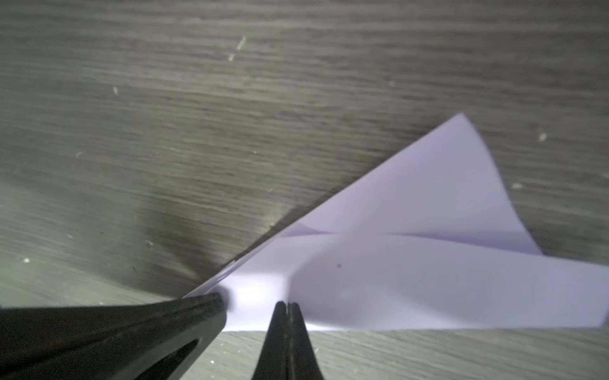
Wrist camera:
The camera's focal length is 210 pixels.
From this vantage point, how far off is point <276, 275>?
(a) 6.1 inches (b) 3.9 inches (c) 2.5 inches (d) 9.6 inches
b
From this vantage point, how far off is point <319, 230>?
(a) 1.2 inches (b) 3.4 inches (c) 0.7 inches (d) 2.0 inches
b
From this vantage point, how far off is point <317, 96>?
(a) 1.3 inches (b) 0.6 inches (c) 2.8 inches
c
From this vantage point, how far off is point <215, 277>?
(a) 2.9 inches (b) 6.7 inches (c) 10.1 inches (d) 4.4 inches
d
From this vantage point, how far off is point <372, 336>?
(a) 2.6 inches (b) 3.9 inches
b
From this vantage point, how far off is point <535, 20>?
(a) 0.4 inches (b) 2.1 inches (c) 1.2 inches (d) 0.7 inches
b
